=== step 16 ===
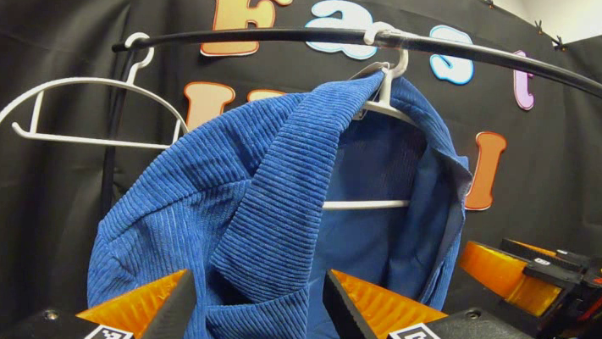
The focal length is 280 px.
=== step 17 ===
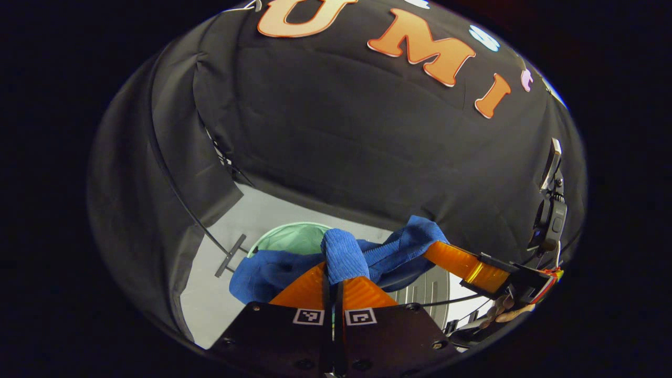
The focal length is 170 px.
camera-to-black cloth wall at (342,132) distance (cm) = 61.9
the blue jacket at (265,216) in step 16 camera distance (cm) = 15.0
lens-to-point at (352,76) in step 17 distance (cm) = 41.8
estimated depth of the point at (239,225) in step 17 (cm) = 103.9
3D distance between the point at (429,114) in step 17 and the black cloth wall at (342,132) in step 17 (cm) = 35.6
